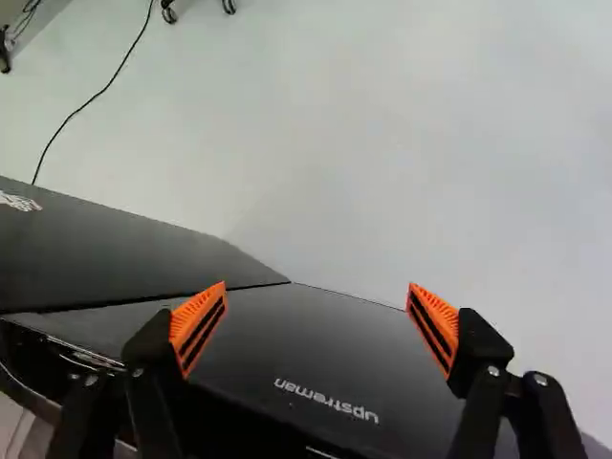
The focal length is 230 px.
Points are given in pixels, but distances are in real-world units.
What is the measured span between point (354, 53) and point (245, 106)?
56.2 cm

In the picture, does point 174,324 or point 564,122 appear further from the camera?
point 564,122

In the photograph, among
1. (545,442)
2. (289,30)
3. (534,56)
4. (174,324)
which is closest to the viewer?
(545,442)

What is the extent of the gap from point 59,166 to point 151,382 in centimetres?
186.6

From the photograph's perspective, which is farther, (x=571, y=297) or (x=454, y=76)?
(x=454, y=76)

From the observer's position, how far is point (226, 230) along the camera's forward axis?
3.308ft

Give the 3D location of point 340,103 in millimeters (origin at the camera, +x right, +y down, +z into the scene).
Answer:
(114, -605, 1004)

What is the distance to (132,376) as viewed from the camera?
0.100 meters

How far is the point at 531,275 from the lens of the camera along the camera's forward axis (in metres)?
0.768

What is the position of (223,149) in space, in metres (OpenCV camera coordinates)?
(-0.438, -0.433, 1.082)

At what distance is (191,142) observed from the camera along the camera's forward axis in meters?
1.120

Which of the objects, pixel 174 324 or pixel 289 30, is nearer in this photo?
pixel 174 324

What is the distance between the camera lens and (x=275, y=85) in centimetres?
108.2

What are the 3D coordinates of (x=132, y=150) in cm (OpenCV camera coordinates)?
(-95.7, -47.2, 117.7)

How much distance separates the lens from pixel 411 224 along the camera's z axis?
868 millimetres

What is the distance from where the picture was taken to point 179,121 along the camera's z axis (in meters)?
1.156

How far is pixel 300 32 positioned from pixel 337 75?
328 millimetres

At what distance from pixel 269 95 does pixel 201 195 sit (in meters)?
0.576

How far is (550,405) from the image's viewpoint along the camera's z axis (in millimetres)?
87

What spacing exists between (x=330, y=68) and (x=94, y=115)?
136.3 cm

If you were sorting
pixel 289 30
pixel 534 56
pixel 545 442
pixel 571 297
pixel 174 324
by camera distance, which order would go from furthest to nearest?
pixel 289 30 > pixel 534 56 > pixel 571 297 > pixel 174 324 > pixel 545 442

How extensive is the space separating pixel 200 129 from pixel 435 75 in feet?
3.607

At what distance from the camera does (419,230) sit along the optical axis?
33.82 inches
